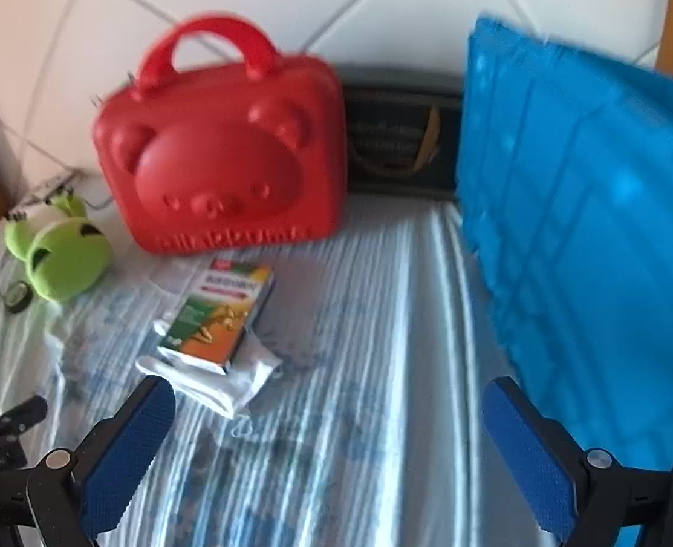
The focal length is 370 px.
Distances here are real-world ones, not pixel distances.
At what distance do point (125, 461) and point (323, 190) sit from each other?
1.171ft

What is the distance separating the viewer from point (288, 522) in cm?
25.8

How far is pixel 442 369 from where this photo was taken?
1.154 feet

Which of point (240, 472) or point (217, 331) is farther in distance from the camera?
point (217, 331)

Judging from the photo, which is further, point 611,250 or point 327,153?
point 327,153

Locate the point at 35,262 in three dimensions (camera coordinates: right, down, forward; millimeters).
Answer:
(-376, -11, 355)

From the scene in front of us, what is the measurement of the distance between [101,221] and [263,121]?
38.1 centimetres

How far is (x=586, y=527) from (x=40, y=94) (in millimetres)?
857

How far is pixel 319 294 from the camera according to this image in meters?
0.422

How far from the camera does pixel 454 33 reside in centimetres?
47.7

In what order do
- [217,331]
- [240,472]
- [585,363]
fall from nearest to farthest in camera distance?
1. [585,363]
2. [240,472]
3. [217,331]

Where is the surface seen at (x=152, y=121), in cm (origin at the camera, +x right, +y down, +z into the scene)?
(-18.2, -15.0, 31.6)

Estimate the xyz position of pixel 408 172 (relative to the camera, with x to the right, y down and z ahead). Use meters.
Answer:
(0.101, -0.141, 0.504)

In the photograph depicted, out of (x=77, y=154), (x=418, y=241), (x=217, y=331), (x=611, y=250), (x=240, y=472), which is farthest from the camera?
(x=77, y=154)

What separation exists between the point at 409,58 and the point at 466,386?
481 millimetres

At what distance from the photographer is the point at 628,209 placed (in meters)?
0.132

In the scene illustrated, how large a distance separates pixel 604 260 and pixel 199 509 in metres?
0.347

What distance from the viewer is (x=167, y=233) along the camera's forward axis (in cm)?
41.8

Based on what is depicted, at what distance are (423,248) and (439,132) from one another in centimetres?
15.5

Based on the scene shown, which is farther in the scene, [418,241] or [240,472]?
[418,241]

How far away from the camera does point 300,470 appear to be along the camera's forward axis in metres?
0.290

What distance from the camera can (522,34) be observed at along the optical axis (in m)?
0.208

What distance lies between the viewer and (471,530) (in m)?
0.243
